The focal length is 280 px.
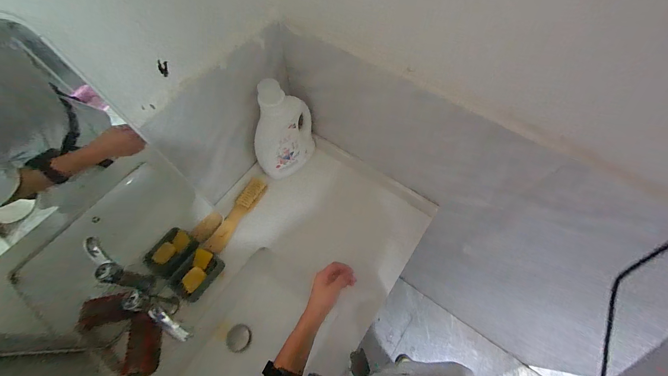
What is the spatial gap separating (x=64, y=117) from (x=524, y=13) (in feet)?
3.671

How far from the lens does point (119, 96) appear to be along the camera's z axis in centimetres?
41.6

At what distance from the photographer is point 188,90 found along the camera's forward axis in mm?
516

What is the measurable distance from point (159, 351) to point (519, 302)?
1.243 metres

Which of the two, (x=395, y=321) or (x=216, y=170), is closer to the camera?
(x=216, y=170)

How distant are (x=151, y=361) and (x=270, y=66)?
2.329 ft

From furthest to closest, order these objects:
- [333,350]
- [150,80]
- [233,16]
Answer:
[333,350], [233,16], [150,80]

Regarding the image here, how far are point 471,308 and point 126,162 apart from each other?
1487 mm

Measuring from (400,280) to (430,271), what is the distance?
0.490 ft

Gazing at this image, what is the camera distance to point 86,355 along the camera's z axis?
0.568 metres

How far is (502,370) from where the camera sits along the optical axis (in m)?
1.199

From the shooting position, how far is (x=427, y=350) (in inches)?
50.23

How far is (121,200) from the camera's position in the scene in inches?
34.89

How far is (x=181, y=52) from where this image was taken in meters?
0.476

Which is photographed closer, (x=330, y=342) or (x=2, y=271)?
(x=330, y=342)

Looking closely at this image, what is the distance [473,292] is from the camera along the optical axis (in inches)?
50.12

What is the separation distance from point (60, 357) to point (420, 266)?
1.273 m

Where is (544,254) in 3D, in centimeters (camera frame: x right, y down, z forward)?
(77.8, 24.5, 103.4)

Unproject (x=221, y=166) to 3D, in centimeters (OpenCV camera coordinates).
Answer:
(-27.8, -5.3, 69.3)

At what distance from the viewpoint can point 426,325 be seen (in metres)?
1.323

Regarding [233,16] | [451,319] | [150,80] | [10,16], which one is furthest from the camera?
[451,319]

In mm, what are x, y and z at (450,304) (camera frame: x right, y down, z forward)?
(551, 551, 1325)

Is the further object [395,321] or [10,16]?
[395,321]
